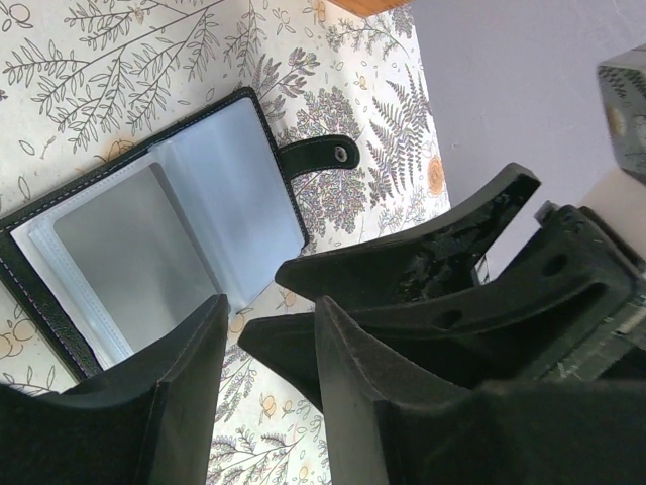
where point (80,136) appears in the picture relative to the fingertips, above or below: above
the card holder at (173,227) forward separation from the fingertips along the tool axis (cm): 5.1
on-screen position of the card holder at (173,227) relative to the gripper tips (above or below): above
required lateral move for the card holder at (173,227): left
